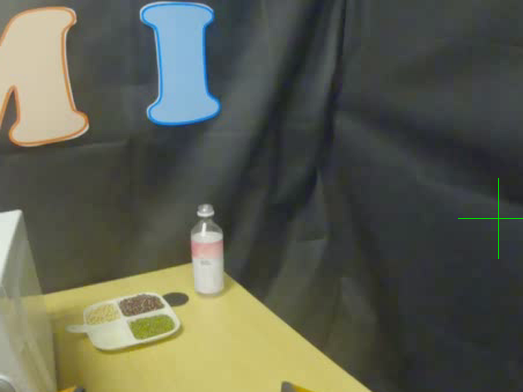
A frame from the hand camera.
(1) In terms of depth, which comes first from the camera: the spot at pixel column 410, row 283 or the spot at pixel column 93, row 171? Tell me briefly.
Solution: The spot at pixel column 93, row 171 is the nearer one.
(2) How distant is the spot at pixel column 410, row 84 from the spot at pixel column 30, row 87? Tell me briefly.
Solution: 30.4 in
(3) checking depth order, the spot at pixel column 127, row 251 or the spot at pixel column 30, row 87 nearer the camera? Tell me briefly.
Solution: Should be the spot at pixel column 30, row 87.
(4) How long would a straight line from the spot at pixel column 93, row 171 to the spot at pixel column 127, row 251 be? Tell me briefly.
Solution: I'd say 8.2 in.
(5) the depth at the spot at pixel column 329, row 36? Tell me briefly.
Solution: 33.9 in or so.
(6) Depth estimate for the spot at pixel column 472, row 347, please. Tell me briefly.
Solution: Around 26.4 in.
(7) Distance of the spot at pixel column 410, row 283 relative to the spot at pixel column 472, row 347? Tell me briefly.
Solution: Roughly 9.4 in in a straight line.
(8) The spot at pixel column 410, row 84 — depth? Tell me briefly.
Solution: Around 29.7 in.
